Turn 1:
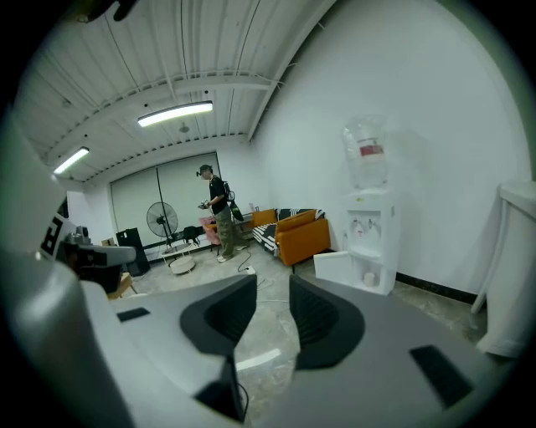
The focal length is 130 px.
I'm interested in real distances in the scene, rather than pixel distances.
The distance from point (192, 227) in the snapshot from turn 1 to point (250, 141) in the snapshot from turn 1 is 2.9 metres.
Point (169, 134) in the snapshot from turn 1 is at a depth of 2.2 metres.
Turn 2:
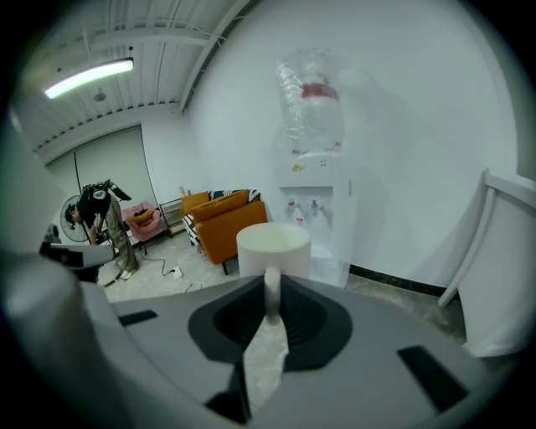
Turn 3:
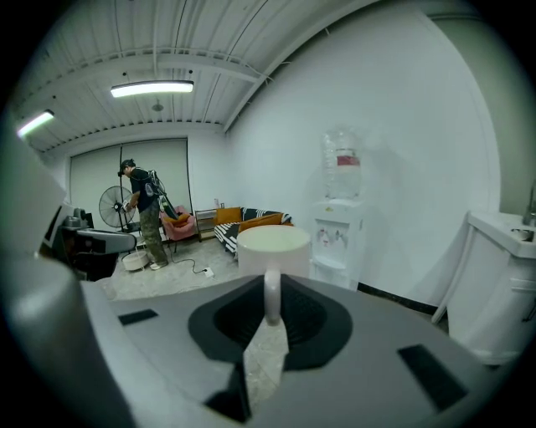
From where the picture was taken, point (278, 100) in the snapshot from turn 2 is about 0.7 metres away.
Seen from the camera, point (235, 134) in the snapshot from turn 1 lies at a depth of 3.2 metres.
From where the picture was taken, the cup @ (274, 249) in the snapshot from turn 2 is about 0.1 metres away.
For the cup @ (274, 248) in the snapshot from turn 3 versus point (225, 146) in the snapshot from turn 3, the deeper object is point (225, 146) in the snapshot from turn 3.
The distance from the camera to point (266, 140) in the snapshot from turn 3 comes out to 1.8 metres.
